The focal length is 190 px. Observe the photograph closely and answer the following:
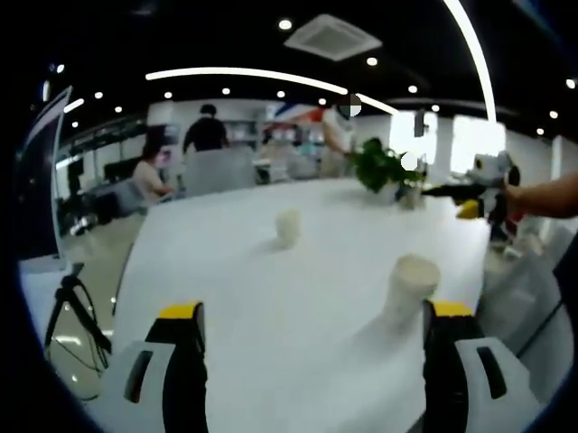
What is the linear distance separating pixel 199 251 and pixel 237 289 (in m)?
0.196

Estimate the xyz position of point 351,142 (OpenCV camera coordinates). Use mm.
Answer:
(416, -763, 1713)

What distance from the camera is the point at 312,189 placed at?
1.115m

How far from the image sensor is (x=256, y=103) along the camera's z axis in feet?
14.817

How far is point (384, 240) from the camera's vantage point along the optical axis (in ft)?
1.773

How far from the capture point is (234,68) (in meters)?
2.503

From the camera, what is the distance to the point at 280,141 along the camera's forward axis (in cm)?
520.4

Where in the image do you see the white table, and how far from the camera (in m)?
(271, 307), 0.299 m

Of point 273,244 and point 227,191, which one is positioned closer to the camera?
point 273,244

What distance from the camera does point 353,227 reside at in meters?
0.624

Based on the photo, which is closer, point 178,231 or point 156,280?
point 156,280

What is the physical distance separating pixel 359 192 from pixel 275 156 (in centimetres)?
201.5

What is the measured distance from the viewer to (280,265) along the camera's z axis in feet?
1.360

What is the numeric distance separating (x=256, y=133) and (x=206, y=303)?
5334mm

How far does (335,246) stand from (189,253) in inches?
15.29

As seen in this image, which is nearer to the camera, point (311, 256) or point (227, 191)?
point (311, 256)

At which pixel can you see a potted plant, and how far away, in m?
[384,167], 0.782 m

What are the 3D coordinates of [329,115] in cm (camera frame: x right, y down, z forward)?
(19.0, -98.4, 156.7)

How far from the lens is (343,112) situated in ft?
5.037
